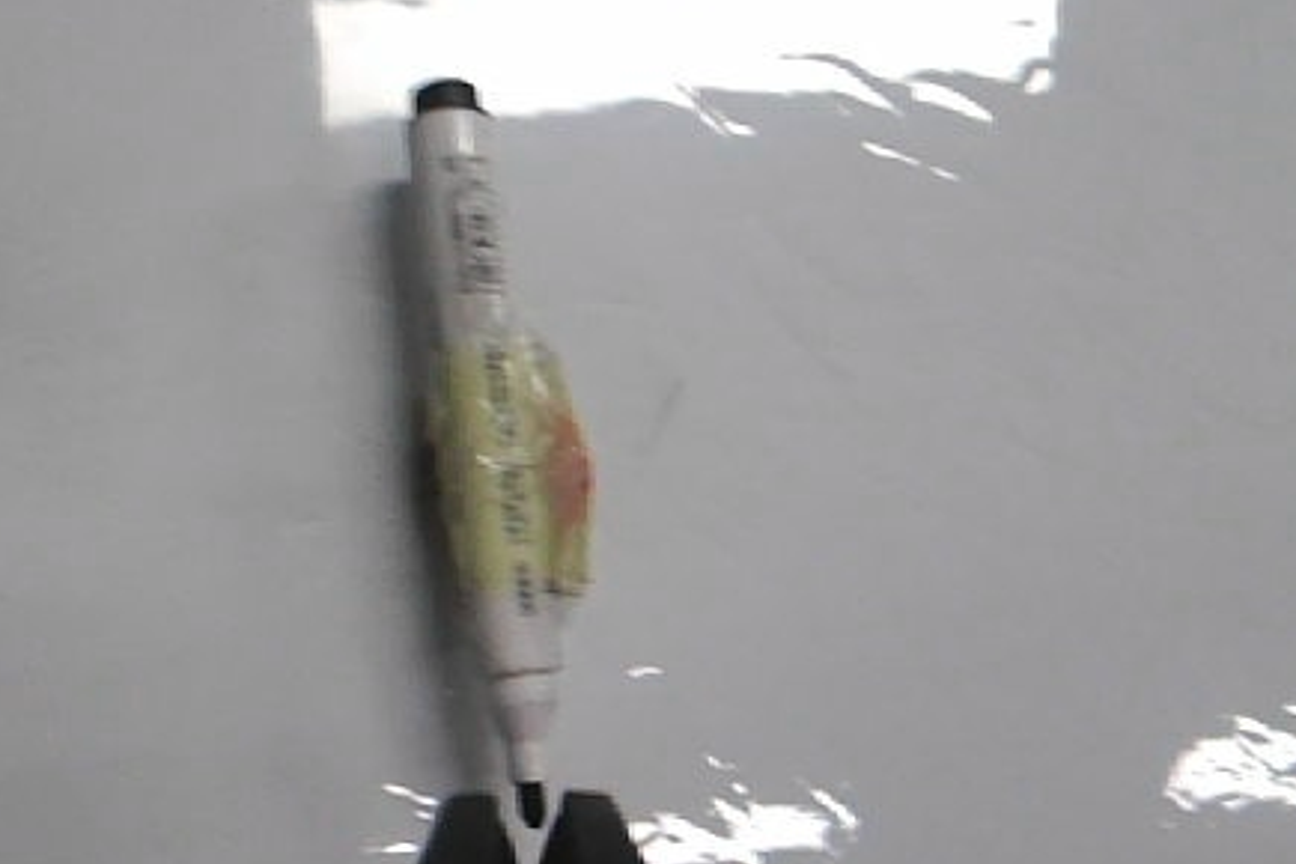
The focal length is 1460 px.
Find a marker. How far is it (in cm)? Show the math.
Position in the image: (507, 439)
Edge pixels: (449, 82), (554, 711)
Apparent size = √((554 − 449)² + (711 − 82)²) = 638 px
True size ≈ 11.0 cm
Depth = focal length × true size ÷ apparent size = 1460 × 11.0 ÷ 638 = 25.2 cm
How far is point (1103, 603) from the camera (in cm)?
29.1
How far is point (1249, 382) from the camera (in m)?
0.306
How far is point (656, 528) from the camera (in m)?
0.277
